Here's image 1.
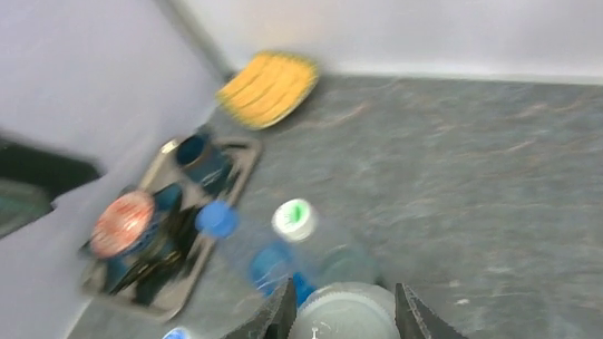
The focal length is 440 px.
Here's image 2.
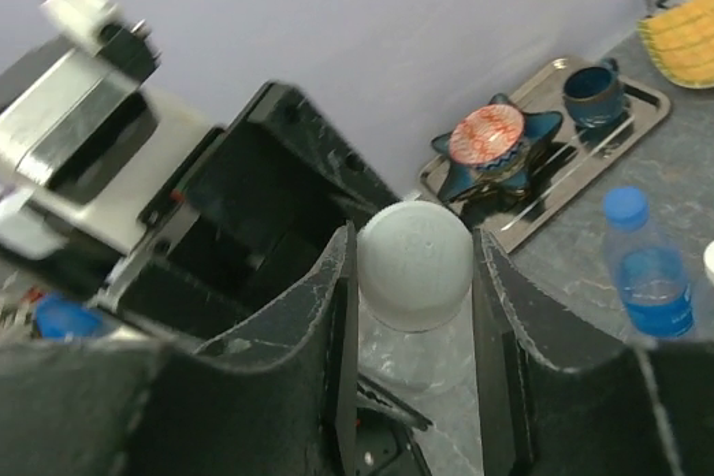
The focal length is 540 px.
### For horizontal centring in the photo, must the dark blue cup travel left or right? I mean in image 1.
right

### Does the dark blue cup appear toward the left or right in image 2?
right

